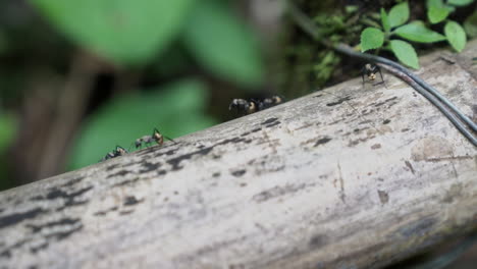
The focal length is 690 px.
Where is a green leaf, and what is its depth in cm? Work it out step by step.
Location: (142, 119)
Edges: (73, 147), (206, 96)
Size in pixels = sqrt((206 - 73)**2 + (147 - 96)**2) = 142 px
Physical size ~ 5.5 cm
Distance from the camera = focal length * physical size / size in pixels = 690 * 5.5 / 142 = 26.7 cm
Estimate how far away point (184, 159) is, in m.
0.152
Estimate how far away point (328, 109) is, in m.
0.159
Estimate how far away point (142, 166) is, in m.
0.151
